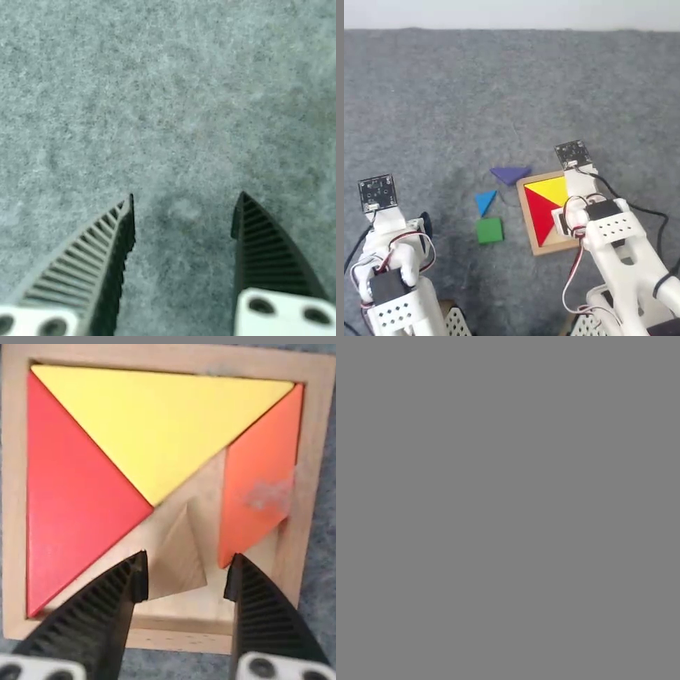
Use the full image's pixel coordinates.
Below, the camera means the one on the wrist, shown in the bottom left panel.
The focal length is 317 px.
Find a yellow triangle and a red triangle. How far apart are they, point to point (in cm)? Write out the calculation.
Yellow triangle: pixel (159, 428), depth ≈ 12.0 cm
Red triangle: pixel (75, 506), depth ≈ 12.5 cm
Difference in the image plane ≈ 4.4 cm
Depth difference = 12.5 − 12.0 = 0.5 cm
Distance = √(difference in the image plane² + depth difference²) = √(4.4² + 0.5²) = 4.4 cm
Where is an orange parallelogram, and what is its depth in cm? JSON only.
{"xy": [260, 491], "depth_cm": 12.4}
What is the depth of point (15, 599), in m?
0.132
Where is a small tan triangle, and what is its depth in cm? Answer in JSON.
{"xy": [179, 551], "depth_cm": 13.0}
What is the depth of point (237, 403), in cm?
11.7
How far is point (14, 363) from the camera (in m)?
0.118
